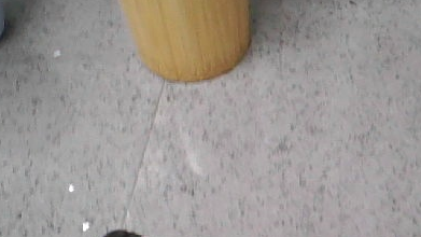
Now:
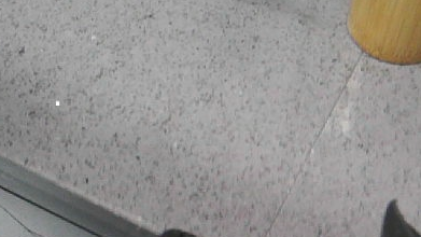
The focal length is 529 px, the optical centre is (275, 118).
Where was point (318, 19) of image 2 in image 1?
[106, 57]
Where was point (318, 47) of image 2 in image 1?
[111, 90]
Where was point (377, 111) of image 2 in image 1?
[194, 142]
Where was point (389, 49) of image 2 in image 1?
[183, 67]
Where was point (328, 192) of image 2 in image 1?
out of view
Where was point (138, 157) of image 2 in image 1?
out of view
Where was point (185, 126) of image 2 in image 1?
out of view
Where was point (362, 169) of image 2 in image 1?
[190, 216]
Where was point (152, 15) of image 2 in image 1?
out of view
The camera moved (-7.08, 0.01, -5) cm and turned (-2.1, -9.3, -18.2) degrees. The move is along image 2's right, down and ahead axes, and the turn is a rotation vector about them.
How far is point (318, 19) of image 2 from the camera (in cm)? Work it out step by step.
In image 1: (106, 57)
Lens distortion: small
With the camera's turn undone = (106, 57) rotated by (2.1, 9.3, 18.2) degrees = (224, 5)
Shift in x = 224 − 318 = -94 px
Pixels from centre = 224 − 275 = -51 px
Depth = (focal length × move right − pixels from centre × move ahead) ÷ shift = (529 × (-7.08) − (-51) × (-5)) ÷ (-94) = (-3745.32 − 255) ÷ (-94) = -4000.32 ÷ (-94) = 42.6 cm
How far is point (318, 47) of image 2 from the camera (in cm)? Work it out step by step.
In image 1: (111, 90)
Lens distortion: small
With the camera's turn undone = (111, 90) rotated by (2.1, 9.3, 18.2) degrees = (219, 37)
Shift in x = 219 − 318 = -99 px
Pixels from centre = 219 − 275 = -56 px
Depth = (focal length × move right − pixels from centre × move ahead) ÷ shift = (529 × (-7.08) − (-56) × (-5)) ÷ (-99) = (-3745.32 − 280) ÷ (-99) = -4025.32 ÷ (-99) = 40.7 cm
